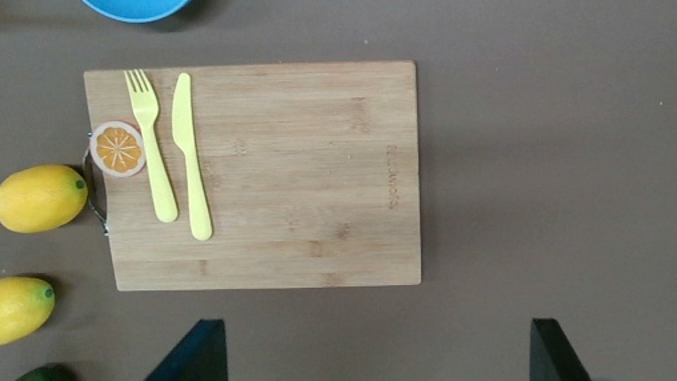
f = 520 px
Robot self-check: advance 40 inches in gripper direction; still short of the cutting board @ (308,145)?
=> no
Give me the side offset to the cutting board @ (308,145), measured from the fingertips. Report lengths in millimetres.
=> left by 96
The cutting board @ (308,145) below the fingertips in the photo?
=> no
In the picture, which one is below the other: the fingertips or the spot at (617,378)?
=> the spot at (617,378)
